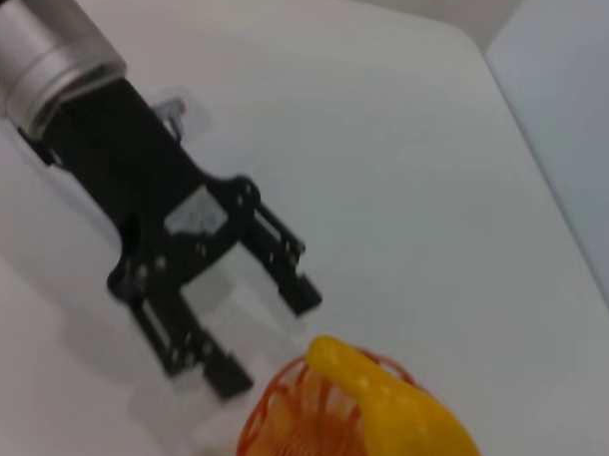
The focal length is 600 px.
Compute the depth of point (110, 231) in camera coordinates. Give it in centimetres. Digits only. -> 36.1
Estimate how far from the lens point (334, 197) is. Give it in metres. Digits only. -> 0.445
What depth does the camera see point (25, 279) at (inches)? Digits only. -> 12.8
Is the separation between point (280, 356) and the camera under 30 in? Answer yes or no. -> Yes.
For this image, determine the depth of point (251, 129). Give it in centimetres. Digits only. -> 45.5
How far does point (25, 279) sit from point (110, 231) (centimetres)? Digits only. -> 5.5
